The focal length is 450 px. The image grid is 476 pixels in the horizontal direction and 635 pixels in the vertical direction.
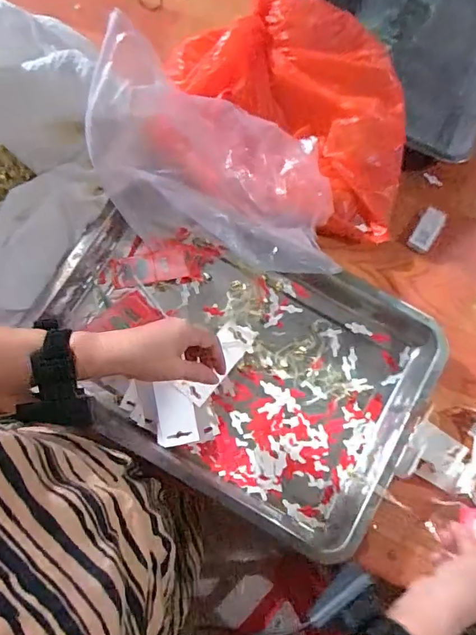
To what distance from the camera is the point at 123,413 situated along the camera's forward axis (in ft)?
1.86

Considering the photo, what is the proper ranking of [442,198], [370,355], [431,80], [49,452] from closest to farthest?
[49,452] < [370,355] < [442,198] < [431,80]

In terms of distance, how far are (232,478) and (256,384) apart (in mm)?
128

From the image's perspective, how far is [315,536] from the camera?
524 millimetres

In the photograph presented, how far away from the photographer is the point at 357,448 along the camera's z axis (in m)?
0.58

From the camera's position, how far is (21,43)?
21.45 inches

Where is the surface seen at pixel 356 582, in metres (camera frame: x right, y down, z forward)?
(0.108, 0.243, 0.389)

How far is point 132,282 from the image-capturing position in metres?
0.64

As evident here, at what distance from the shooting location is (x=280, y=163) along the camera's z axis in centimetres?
62.1

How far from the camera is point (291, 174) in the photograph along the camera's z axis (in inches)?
24.96

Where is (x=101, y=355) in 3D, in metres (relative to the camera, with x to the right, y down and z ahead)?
(-0.128, 0.037, 0.410)

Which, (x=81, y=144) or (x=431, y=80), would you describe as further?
(x=431, y=80)

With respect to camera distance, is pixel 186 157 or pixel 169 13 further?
pixel 169 13

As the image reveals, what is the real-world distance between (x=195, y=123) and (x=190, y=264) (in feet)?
0.58

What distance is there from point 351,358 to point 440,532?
0.24 metres

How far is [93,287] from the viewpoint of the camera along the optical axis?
2.062 ft

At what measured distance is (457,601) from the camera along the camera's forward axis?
0.38m

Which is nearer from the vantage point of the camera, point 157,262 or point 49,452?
point 49,452

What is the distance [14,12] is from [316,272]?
18.86 inches

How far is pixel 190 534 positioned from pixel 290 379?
284 mm

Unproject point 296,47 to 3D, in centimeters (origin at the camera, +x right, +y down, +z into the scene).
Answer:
(7.3, -34.1, 62.2)

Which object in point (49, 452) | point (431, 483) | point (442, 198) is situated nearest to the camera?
point (49, 452)

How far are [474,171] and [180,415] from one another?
573 millimetres
